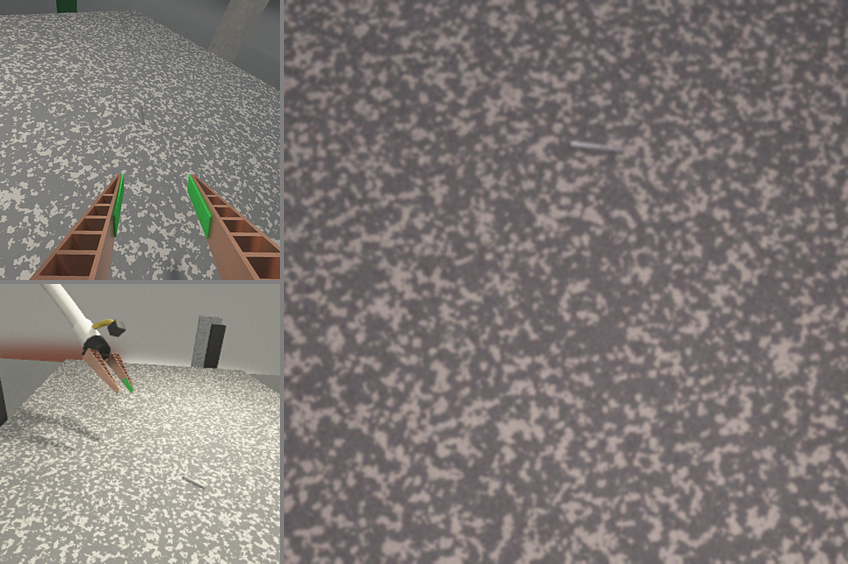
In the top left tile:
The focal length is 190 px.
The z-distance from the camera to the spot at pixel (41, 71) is 41 centimeters.
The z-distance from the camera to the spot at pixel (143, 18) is 80 centimeters.
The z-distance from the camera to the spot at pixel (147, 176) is 29 centimeters.
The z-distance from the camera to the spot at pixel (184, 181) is 30 centimeters.
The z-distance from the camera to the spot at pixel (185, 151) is 34 centimeters.
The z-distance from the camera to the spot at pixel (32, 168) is 26 centimeters.
